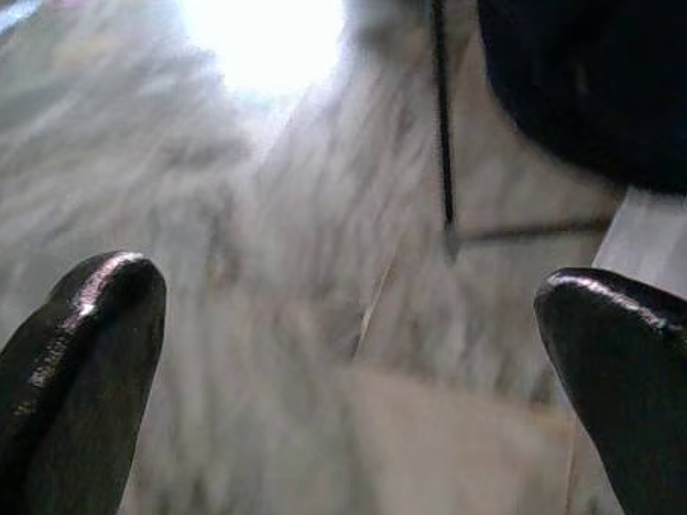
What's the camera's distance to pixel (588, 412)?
3.7in.

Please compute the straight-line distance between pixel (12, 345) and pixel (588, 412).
3.1in.

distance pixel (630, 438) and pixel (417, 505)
30.3in.

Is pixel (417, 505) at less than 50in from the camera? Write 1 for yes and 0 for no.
1

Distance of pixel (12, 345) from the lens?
2.8in.

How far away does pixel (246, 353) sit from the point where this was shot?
37.2in.

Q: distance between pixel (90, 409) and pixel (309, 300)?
36.5in.

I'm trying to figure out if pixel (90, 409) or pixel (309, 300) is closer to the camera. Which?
Pixel (90, 409).

